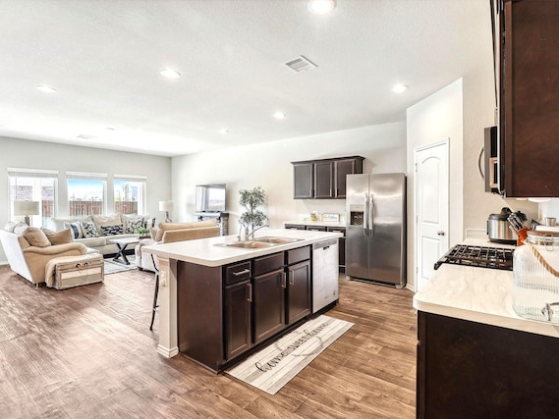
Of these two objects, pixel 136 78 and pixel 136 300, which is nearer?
pixel 136 78

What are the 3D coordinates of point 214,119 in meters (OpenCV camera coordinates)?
(-1.09, -1.53, 5.02)

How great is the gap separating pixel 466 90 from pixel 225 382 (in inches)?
145

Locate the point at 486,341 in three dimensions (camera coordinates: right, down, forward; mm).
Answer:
(796, 508, 1104)

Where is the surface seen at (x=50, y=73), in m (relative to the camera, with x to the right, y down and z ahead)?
(-2.40, -1.44, 3.19)

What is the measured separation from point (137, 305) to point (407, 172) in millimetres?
4273

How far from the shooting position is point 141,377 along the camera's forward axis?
2304 mm

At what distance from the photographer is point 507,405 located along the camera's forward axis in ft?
3.53

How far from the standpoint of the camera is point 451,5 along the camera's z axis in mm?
2026

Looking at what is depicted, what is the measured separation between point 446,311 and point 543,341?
31cm

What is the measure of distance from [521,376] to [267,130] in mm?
5424

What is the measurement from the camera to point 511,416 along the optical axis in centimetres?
107

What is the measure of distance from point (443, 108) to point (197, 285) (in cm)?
344

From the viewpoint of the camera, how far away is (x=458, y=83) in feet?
10.7

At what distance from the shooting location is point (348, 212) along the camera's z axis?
4.94 meters

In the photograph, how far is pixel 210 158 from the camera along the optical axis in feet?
27.4

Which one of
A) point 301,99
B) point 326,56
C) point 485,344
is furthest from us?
point 301,99

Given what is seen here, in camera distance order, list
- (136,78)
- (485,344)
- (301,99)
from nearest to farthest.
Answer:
(485,344) < (136,78) < (301,99)

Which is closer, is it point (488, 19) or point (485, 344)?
point (485, 344)

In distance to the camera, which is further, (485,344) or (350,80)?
(350,80)

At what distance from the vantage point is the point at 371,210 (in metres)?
4.65

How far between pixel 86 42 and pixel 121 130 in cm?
352

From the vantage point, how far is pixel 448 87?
3.44 m
